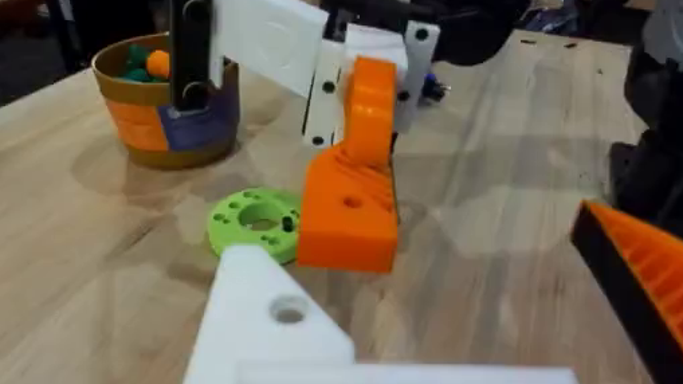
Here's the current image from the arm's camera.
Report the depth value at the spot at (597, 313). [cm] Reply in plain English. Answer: The spot at (597, 313) sits about 36.6 centimeters away.
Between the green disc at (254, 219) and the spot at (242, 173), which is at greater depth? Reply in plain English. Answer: The farther one is the spot at (242, 173).
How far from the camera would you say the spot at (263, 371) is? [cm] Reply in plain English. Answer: 10.4 centimeters from the camera.
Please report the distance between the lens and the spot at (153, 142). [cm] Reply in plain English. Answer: Roughly 48.0 centimeters.
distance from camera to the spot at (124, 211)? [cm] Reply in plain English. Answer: The spot at (124, 211) sits about 45.3 centimeters away.
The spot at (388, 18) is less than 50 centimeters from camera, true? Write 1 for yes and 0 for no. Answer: 1
